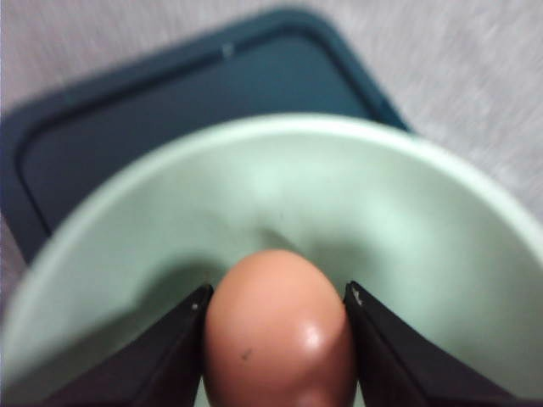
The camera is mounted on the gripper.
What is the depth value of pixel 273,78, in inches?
7.1 in
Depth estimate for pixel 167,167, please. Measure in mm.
108 mm
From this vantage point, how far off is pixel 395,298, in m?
0.140 m
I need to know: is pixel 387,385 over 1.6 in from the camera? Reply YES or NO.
YES
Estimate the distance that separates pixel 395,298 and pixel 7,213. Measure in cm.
14.7 cm
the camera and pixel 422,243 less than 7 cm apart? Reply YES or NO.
NO
